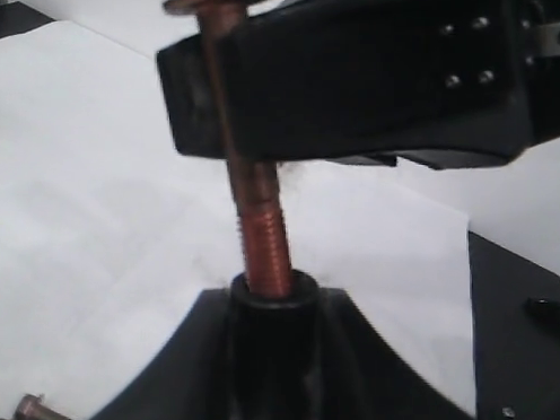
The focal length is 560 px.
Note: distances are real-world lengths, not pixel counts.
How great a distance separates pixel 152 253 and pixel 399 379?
0.38 m

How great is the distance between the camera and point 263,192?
0.336ft

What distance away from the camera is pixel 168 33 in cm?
66.6

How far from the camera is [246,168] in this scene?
0.10 metres

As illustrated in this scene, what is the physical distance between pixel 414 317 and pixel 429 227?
15.5cm

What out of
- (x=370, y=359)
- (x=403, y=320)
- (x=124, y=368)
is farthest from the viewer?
(x=403, y=320)

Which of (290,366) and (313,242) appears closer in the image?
(290,366)

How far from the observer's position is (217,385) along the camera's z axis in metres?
0.10

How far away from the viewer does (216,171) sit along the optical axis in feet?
1.86

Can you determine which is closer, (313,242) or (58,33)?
(313,242)

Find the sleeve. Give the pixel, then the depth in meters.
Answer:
(272, 362), 0.104 meters

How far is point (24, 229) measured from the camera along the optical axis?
16.46 inches

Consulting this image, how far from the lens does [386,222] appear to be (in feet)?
1.99

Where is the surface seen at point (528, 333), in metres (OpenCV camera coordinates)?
(0.235, 0.116, 0.546)

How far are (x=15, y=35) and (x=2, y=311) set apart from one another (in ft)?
1.32

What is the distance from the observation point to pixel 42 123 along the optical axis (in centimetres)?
52.0

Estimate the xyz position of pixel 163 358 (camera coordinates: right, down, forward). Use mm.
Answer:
(-18, 23, 88)

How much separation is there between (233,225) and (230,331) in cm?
40.7
